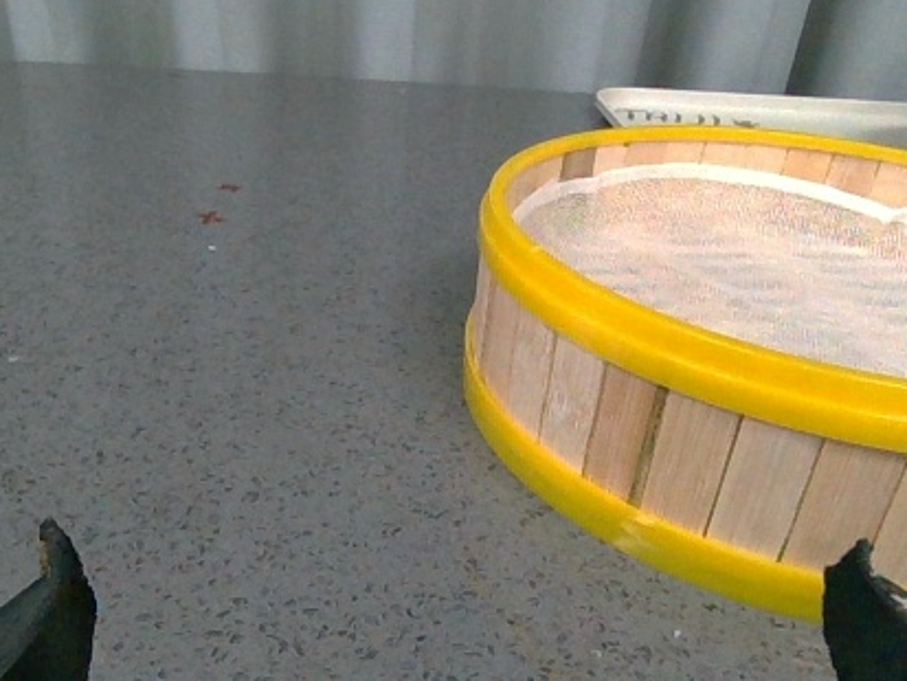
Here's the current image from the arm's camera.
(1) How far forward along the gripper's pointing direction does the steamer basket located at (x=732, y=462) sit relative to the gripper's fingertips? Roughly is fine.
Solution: 4 inches
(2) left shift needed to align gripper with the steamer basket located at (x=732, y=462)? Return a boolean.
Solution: false
